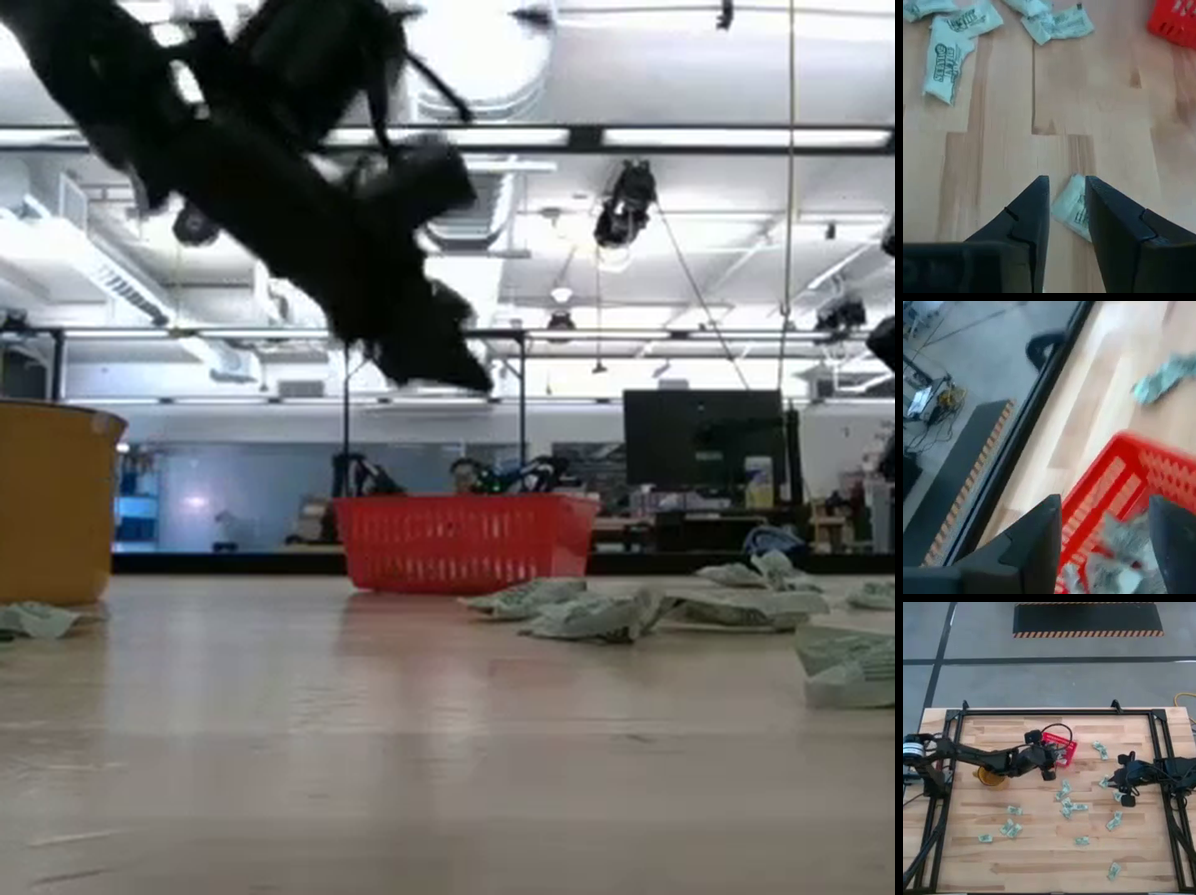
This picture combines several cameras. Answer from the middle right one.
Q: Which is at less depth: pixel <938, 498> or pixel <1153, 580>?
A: pixel <1153, 580>
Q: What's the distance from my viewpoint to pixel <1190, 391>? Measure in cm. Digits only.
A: 26.9
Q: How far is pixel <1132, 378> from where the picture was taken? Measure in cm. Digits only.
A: 32.8
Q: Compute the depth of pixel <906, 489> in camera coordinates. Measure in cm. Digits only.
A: 235.8
